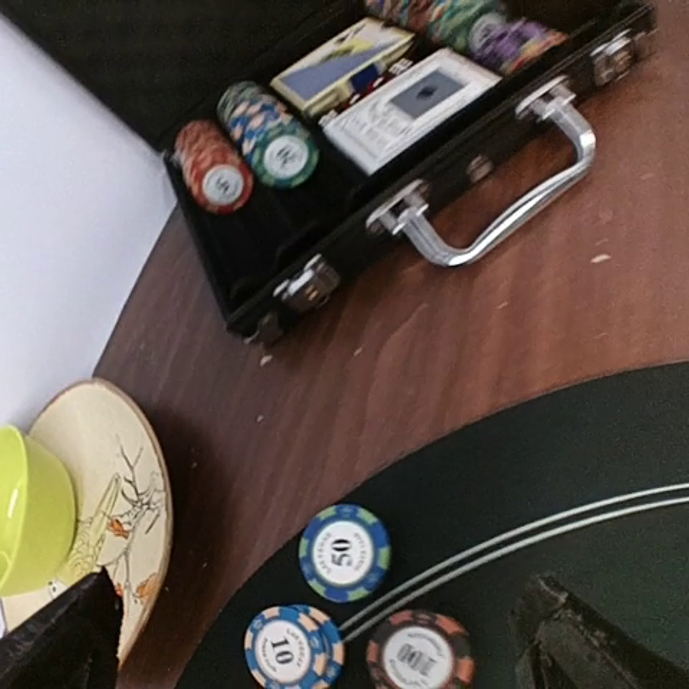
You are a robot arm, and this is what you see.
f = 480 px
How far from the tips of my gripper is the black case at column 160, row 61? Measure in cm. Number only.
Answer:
36.4
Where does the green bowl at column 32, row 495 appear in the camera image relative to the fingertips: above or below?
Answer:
above
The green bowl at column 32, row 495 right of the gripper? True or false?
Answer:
false
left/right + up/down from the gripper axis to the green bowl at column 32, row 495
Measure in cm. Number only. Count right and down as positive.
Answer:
[-15.6, 7.7]
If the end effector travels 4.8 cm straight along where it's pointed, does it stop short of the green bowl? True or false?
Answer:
true
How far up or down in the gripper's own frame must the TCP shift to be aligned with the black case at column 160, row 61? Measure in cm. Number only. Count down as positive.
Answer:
-16.5
